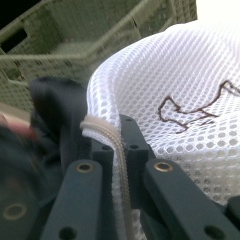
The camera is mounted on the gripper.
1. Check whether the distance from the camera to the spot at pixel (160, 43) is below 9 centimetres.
no
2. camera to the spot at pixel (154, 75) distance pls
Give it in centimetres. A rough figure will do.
around 18 centimetres
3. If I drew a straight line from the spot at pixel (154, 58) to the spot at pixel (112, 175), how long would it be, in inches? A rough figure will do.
around 5 inches
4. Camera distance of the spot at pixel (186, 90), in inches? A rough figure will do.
around 8 inches
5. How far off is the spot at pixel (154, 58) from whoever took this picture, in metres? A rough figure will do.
around 0.18 metres
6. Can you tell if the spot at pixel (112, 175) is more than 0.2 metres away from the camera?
no
